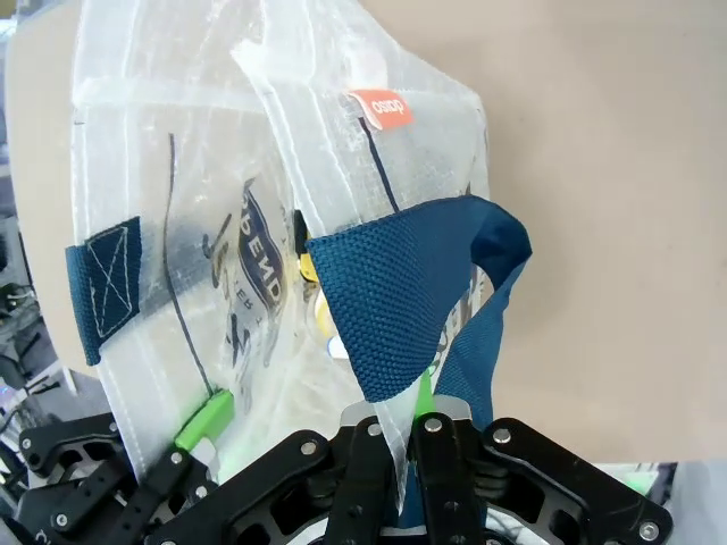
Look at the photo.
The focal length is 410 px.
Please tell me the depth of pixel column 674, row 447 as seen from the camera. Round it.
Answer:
0.42m
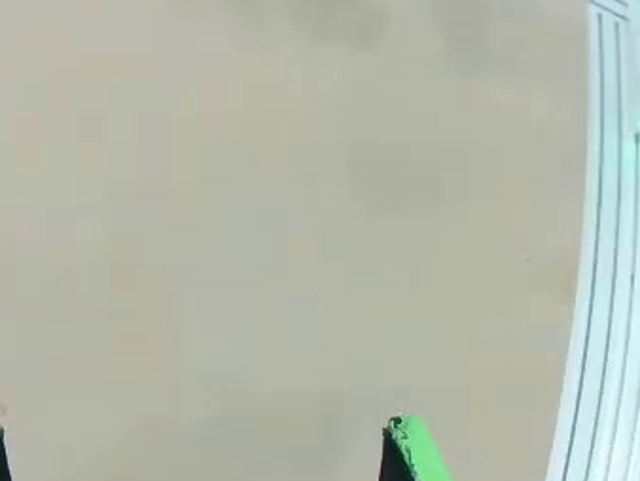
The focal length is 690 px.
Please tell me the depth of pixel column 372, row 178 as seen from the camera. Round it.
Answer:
0.53m
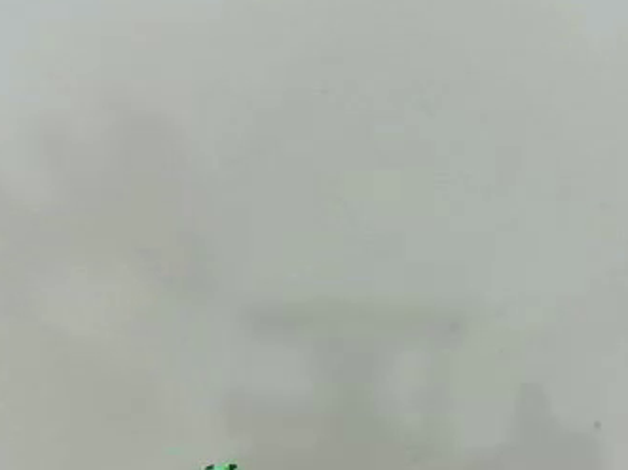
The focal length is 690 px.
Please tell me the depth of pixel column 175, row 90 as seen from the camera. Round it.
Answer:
0.27m
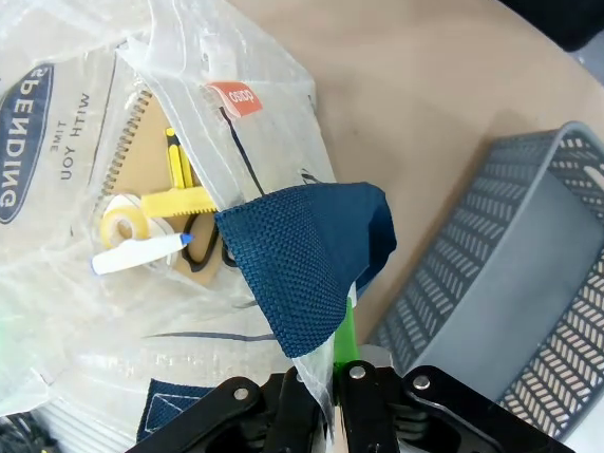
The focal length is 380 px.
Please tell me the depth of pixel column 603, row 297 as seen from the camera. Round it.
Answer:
0.33m
